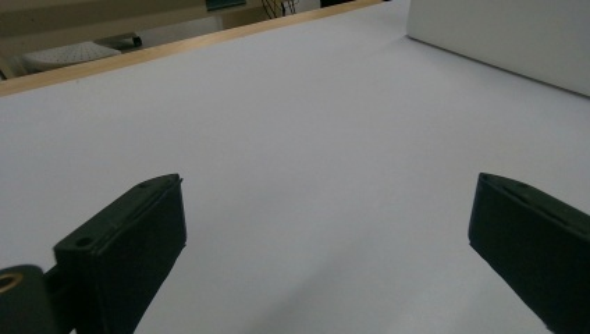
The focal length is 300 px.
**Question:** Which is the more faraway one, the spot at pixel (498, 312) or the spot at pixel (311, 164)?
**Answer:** The spot at pixel (311, 164).

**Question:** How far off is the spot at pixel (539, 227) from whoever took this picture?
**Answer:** Roughly 69 mm.

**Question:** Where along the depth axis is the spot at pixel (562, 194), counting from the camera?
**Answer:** Roughly 210 mm.

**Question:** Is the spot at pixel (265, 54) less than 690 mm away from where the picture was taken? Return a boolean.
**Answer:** True

